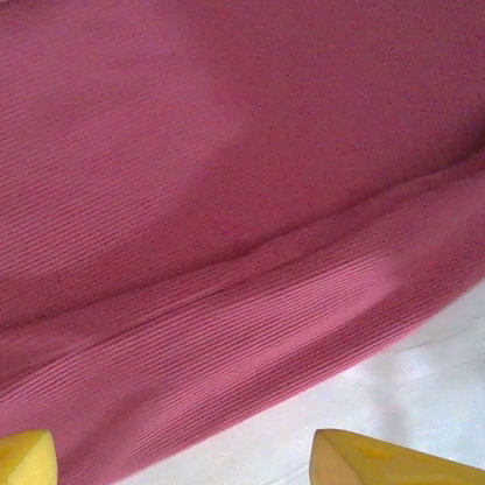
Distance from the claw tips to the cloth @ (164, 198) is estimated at 91 mm.
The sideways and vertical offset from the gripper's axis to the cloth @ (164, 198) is 6 mm left and 29 mm up.
